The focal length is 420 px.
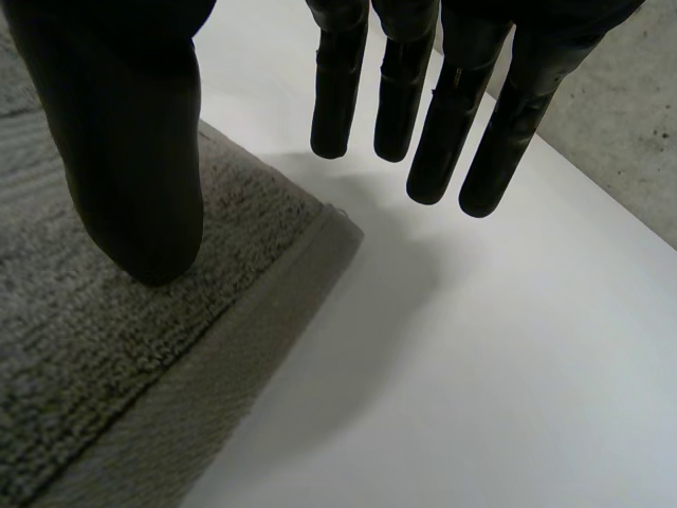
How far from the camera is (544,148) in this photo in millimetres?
488

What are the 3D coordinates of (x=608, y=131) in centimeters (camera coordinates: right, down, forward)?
(31.4, -13.6, 47.3)

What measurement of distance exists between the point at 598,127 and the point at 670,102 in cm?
6.6

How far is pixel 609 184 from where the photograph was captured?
0.48 meters

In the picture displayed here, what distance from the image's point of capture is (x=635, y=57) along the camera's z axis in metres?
0.44

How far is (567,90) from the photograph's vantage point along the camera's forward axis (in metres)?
0.49

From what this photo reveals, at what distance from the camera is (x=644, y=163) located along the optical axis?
1.498ft

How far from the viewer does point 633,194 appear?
0.47 m

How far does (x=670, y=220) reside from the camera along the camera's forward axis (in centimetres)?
45.2

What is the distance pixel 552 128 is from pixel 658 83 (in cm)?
10.7

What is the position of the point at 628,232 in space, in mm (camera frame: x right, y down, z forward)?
(288, -18, 404)

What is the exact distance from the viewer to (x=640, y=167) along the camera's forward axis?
460 millimetres

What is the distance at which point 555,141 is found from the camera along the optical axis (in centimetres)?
51.1

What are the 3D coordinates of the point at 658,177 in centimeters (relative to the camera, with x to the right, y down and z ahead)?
(35.4, -8.0, 45.1)
